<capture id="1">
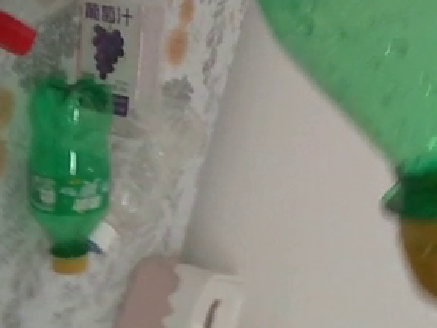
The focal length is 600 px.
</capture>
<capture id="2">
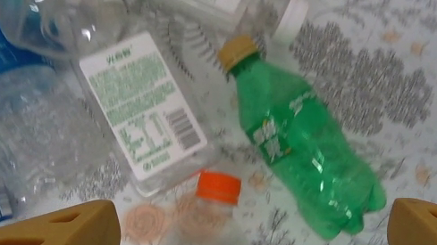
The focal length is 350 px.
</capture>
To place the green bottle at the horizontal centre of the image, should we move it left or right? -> left
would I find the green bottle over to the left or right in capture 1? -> left
